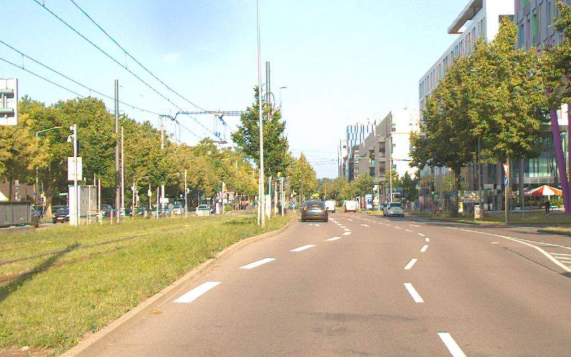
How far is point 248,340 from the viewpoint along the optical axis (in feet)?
31.3

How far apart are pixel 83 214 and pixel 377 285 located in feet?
129

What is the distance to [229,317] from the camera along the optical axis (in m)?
11.4

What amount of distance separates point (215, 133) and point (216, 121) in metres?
0.81

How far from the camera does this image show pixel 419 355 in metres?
8.56

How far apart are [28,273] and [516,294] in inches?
362

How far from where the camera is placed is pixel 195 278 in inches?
630

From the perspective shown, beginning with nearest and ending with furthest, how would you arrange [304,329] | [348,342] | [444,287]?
[348,342]
[304,329]
[444,287]

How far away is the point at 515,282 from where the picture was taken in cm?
1595

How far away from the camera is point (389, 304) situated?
41.6 feet

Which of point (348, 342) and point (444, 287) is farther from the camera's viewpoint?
point (444, 287)

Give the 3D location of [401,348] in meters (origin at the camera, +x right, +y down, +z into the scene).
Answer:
(1.15, 1.60, 8.96)

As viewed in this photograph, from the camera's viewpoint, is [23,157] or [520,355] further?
[23,157]

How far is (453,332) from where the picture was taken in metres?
10.1

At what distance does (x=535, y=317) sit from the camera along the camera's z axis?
11.4m

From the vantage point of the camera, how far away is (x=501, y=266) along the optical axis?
19.4m

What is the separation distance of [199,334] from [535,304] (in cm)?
522

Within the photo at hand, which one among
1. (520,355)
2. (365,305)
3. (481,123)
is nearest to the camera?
(520,355)

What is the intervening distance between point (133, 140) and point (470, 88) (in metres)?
25.7

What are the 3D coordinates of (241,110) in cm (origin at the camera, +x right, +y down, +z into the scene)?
(-214, -318, 4490)

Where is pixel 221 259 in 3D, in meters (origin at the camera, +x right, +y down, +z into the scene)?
(-1.44, 1.75, 20.65)

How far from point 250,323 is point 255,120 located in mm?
34405

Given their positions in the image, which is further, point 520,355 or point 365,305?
point 365,305
